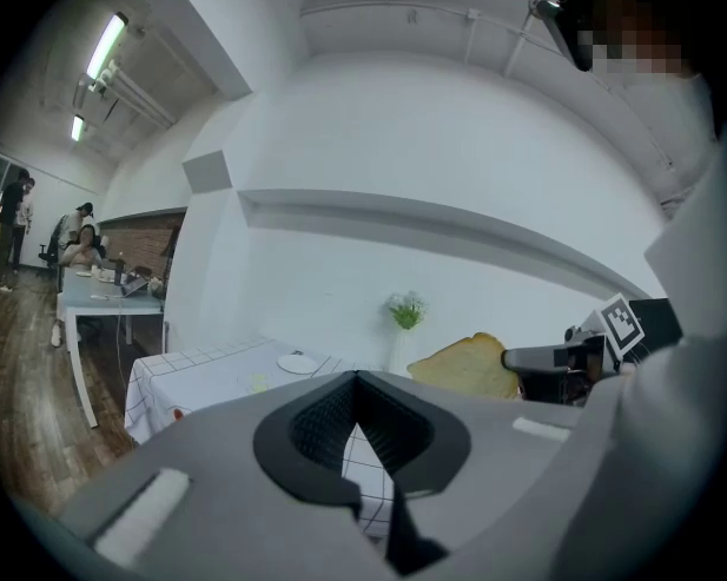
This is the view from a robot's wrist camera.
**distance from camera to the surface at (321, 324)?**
835 mm

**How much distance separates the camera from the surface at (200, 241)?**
735 mm

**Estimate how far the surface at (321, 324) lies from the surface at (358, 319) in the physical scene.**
185 mm

